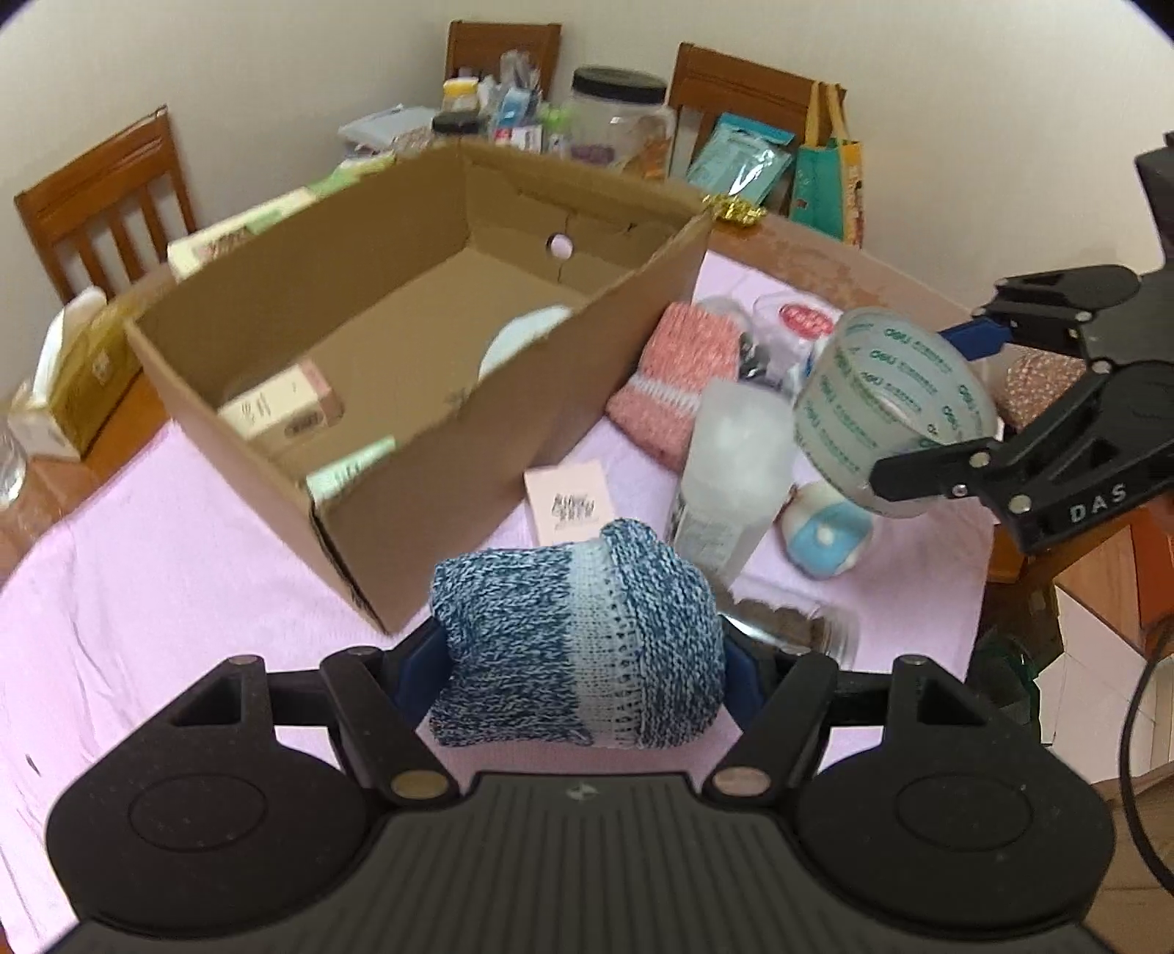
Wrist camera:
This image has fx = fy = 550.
Operator: Tell which is farther away: the pink card seen at (566, 507) or the blue knit sock roll seen at (580, 646).
Robot: pink card
Operator: Out of the pink cloth seen at (147, 573) and the cardboard box seen at (412, 470), which is closer in?
Robot: cardboard box
